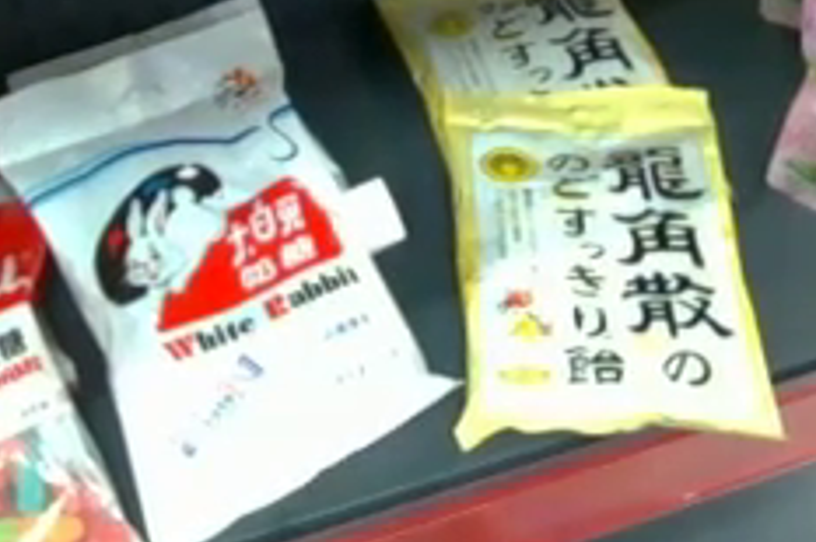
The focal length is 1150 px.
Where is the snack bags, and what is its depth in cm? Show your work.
Location: (597, 246)
Endpoints: (463, 272), (736, 260)
Size in the image = √((736 - 463)² + (272 - 260)²) = 273 px
Physical size ≈ 12.1 cm
Distance from the camera = focal length · physical size / size in the image = 1150 · 12.1 / 273 = 51.0 cm
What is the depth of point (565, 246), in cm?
51.6
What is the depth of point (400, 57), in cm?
62.4
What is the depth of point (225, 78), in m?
0.55
